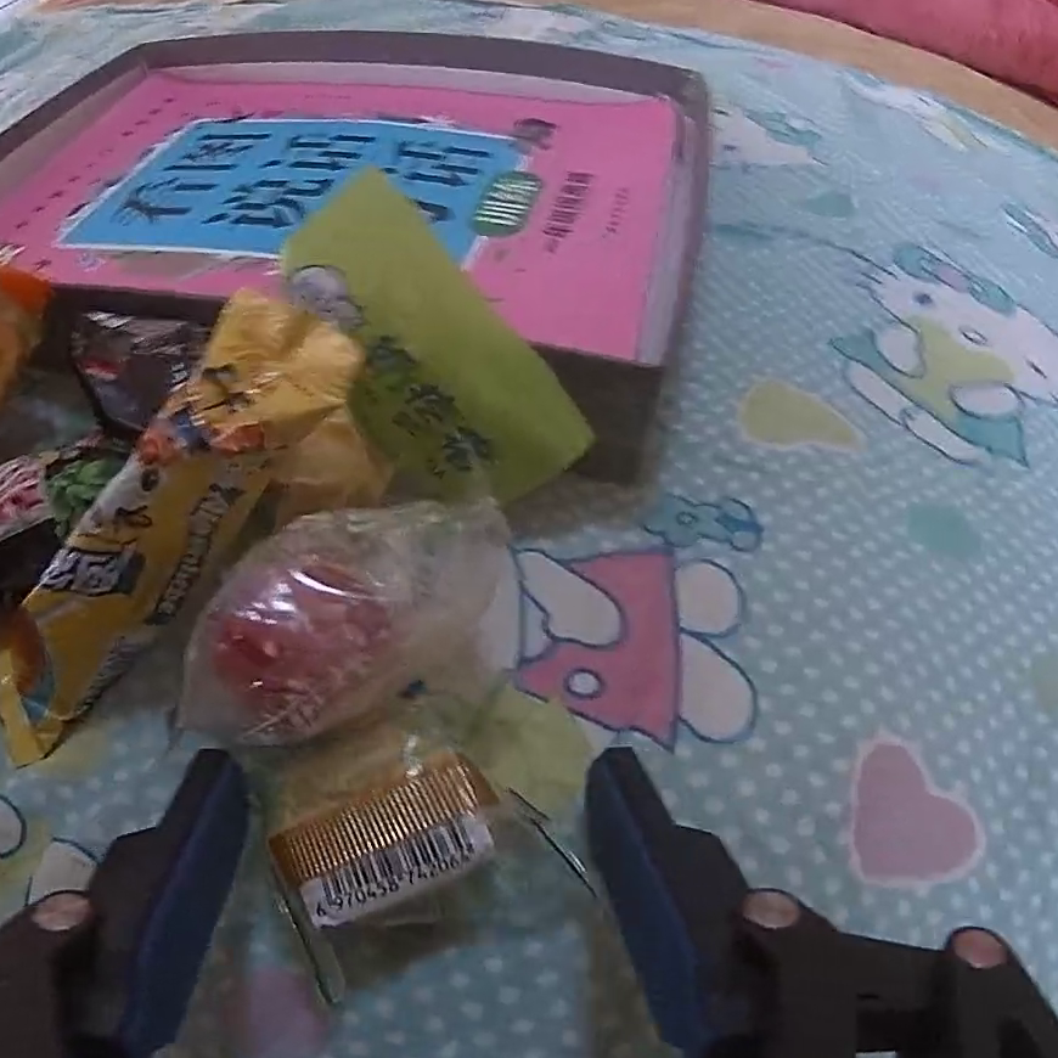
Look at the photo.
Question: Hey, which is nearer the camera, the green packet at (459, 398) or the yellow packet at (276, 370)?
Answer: the yellow packet

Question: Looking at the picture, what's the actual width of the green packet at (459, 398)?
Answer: about 3.8 centimetres

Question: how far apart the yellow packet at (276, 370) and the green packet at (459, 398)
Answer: about 4.1 centimetres

